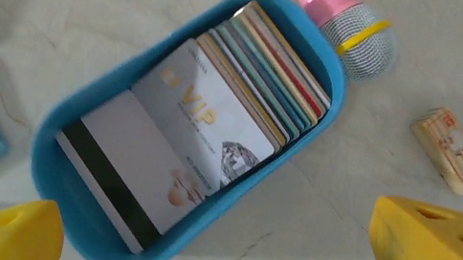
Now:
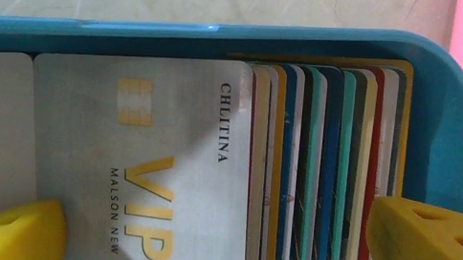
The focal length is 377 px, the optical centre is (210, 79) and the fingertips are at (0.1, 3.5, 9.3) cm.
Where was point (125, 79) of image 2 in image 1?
[161, 72]
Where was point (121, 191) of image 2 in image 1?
[185, 108]
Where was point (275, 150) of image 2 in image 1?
[222, 58]
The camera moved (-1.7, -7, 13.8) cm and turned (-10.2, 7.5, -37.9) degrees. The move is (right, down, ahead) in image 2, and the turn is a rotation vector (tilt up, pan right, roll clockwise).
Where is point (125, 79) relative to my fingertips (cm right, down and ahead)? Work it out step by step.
Same point in image 1: (161, 72)
Lens distortion: small
Without the rotation = (161, 72) rotated by (10.2, -7.5, 37.9) degrees = (149, -39)
Disparity in y = -39 - 79 = -118 px
Pixels from centre = -39 - 79 = -118 px
Depth = (focal length * move down - pixels from centre * move ahead) / disparity = (377 * (-7) - (-118) * 13.8) / (-118) = (-2639 - (-1628.4)) / (-118) = -1010.6 / (-118) = 8.6 cm
Right of the camera = (x - centre x) * depth / focal length = (125 - 210) * 8.6 / 377 = -1.9 cm
Down from the camera = (y - centre y) * depth / focal length = (79 - 79) * 8.6 / 377 = 0.0 cm
Offset = (right, down, depth) - fingertips = (-1.9, 0.0, 8.6) - (0.1, 3.5, 9.3) = (-2.0, -3.5, -0.7) cm
Would the fingertips close on that exact spot? no
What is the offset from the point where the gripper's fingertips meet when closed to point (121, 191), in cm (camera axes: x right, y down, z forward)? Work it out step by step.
Same point in image 1: (185, 108)
Lens distortion: small
Without the rotation = (185, 108) rotated by (10.2, -7.5, 37.9) degrees = (147, 7)
Disparity in y = 7 - 191 = -184 px
Pixels from centre = 7 - 79 = -72 px
Depth = (focal length * move down - pixels from centre * move ahead) / disparity = (377 * (-7) - (-72) * 13.8) / (-184) = (-2639 - (-993.6)) / (-184) = -1645.4 / (-184) = 8.9 cm
Right of the camera = (x - centre x) * depth / focal length = (121 - 210) * 8.9 / 377 = -2.1 cm
Down from the camera = (y - centre y) * depth / focal length = (191 - 79) * 8.9 / 377 = 2.6 cm
Offset = (right, down, depth) - fingertips = (-2.1, 2.6, 8.9) - (0.1, 3.5, 9.3) = (-2.2, -0.9, -0.4) cm
Would the fingertips close on that exact spot? maybe
